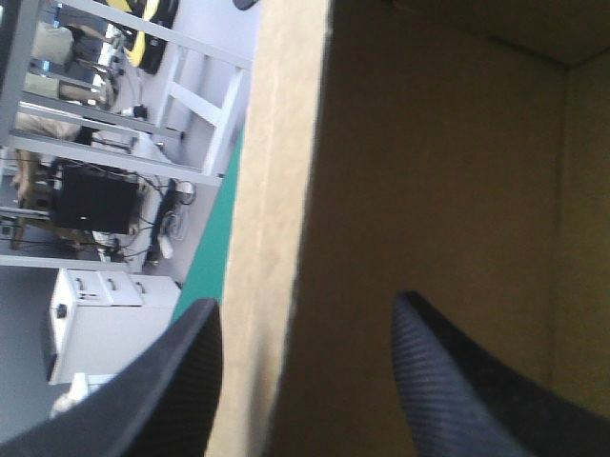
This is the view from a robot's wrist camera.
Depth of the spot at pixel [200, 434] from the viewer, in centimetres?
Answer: about 10 cm
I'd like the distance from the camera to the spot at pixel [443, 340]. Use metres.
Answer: about 0.09 m
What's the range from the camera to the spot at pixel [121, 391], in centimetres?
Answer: about 8 cm
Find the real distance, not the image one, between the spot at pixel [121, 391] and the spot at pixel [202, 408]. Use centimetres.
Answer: about 3 cm
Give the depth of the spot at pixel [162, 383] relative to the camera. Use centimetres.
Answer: about 8 cm
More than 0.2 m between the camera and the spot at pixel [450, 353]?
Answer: no
